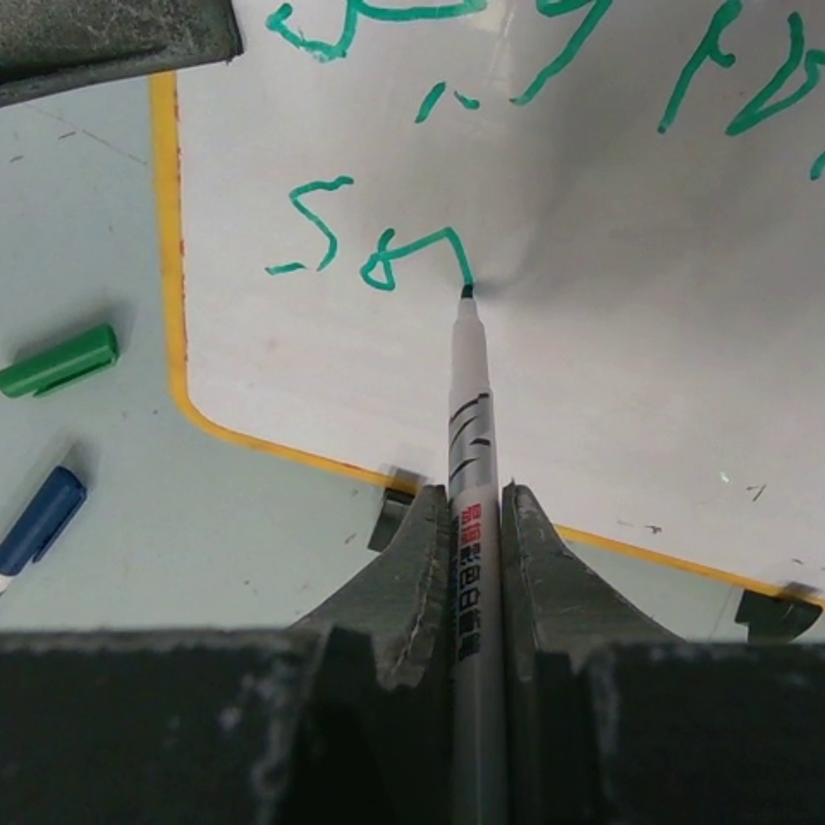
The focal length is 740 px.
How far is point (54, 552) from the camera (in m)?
0.269
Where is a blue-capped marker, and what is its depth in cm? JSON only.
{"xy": [61, 497], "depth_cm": 26.0}
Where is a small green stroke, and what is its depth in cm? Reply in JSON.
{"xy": [384, 256], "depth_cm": 18.3}
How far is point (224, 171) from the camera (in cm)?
17.0
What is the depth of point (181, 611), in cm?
27.6
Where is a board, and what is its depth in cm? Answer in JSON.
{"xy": [818, 222], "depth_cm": 15.9}
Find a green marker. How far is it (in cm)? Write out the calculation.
Location: (85, 353)
Opposite edges: (2, 391), (116, 340)
Apparent span = sqrt((116 - 2)**2 + (391 - 340)**2) = 125 px
Actual span ~ 4.3 cm
Distance = focal length * actual span / apparent span = 740 * 4.3 / 125 = 25.5 cm
